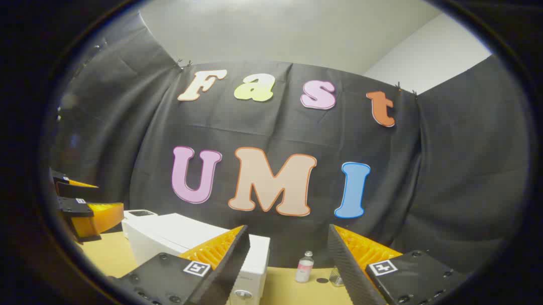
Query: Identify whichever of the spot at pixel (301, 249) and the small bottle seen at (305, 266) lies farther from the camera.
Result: The spot at pixel (301, 249) is farther.
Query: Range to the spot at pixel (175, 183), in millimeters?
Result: It's roughly 658 mm from the lens.
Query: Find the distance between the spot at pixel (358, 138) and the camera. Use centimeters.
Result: Estimated at 75.5 cm.
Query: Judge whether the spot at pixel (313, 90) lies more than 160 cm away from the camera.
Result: nope
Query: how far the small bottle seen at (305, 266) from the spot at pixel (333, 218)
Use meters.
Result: Looks like 0.292 m.
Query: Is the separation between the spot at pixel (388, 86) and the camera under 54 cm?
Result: nope
